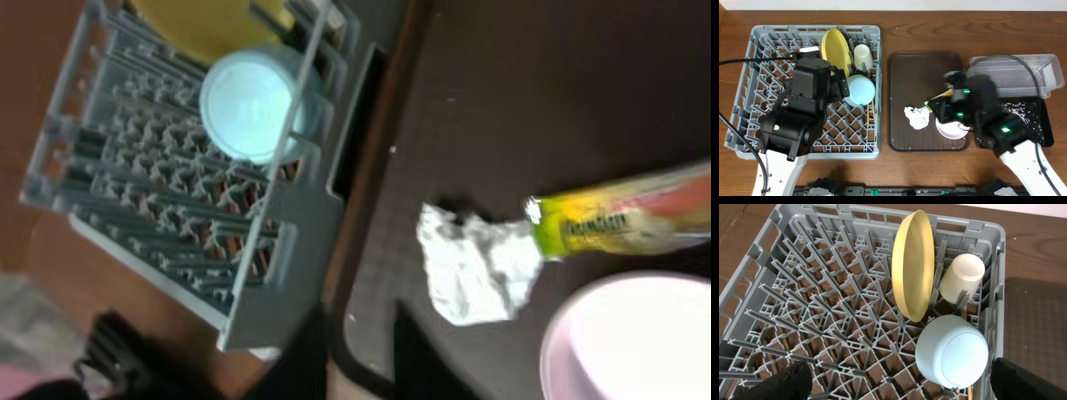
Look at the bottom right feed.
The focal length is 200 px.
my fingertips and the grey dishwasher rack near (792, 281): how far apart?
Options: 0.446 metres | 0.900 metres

0.446 metres

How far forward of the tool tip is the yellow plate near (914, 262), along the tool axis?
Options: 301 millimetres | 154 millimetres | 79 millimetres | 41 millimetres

301 millimetres

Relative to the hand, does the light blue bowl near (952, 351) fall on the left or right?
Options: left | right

right

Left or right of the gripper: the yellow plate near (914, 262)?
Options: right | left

right

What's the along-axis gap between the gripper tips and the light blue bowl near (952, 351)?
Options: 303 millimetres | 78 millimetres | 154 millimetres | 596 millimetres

154 millimetres

